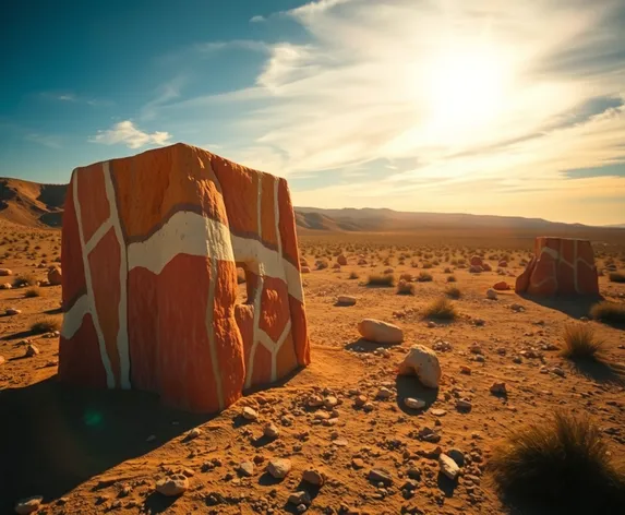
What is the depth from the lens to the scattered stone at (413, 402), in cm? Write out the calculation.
Opposite edges: (404, 401), (425, 405)
Real size parallel to the image plane ≈ 26.3 cm
Apparent size = sqrt((425 - 404)^2 + (405 - 401)^2) = 21 px
Focal length ≈ 360 px
Depth = focal length * real size / apparent size = 360 * 26.3 / 21 = 450.9 cm
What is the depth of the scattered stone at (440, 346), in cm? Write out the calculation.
Opposite edges: (432, 344), (452, 347)
Real size parallel to the image plane ≈ 37.0 cm
Apparent size = sqrt((452 - 432)^2 + (347 - 344)^2) = 20 px
Depth = focal length * real size / apparent size = 360 * 37.0 / 20 = 666.0 cm
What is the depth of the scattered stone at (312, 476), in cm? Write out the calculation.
Opposite edges: (302, 473), (325, 481)
Real size parallel to the image plane ≈ 19.2 cm
Apparent size = sqrt((325 - 302)^2 + (481 - 473)^2) = 24 px
Depth = focal length * real size / apparent size = 360 * 19.2 / 24 = 288.0 cm
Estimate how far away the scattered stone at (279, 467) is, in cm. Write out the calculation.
Opposite edges: (266, 469), (291, 469)
Real size parallel to the image plane ≈ 20.6 cm
Apparent size = 291 - 266 = 25 px
Depth = focal length * real size / apparent size = 360 * 20.6 / 25 = 296.6 cm
